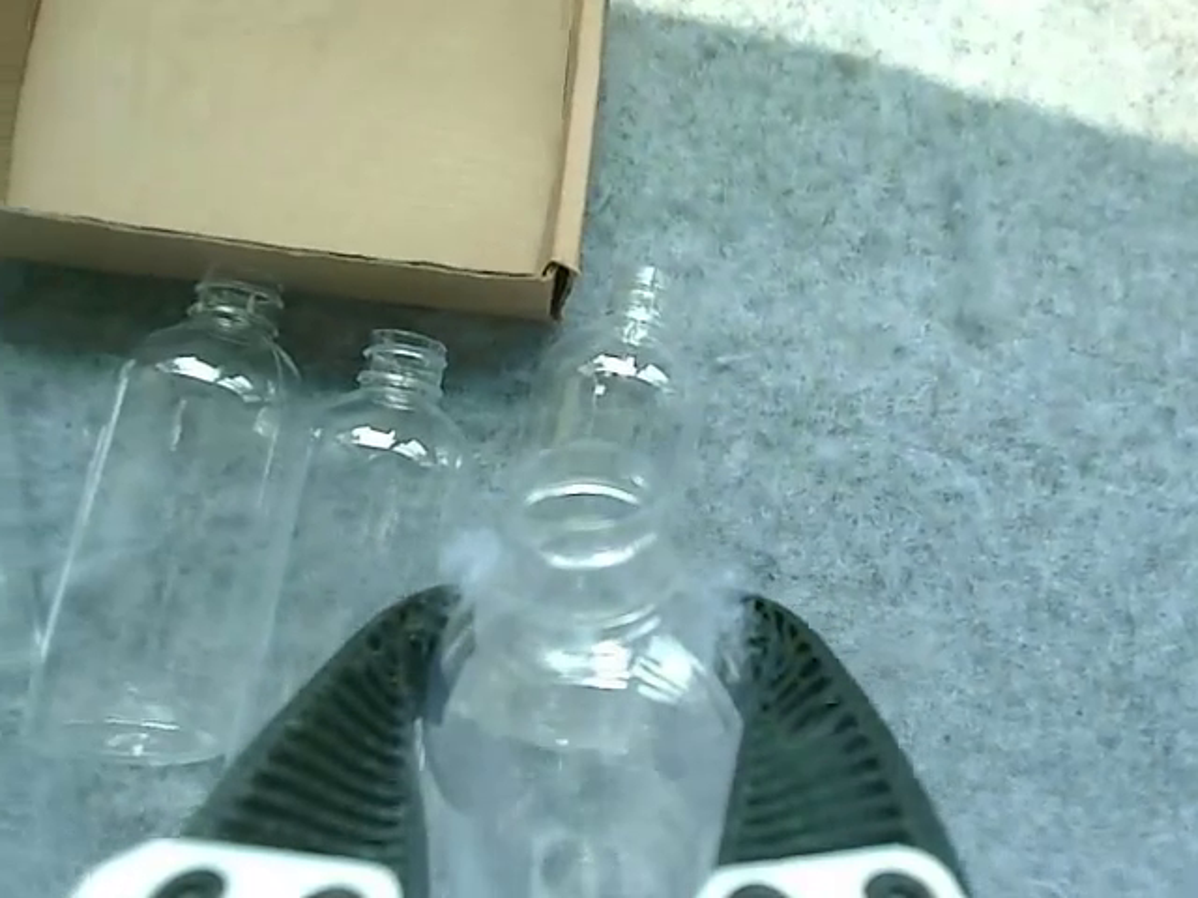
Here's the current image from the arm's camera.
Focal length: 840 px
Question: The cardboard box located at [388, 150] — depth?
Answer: 22.7 cm

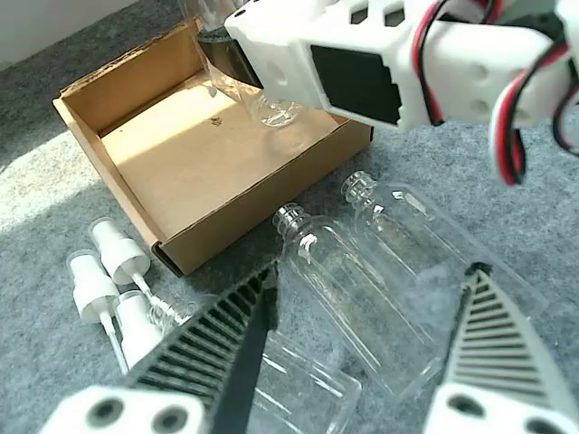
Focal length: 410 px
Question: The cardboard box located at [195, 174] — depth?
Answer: 27.7 cm

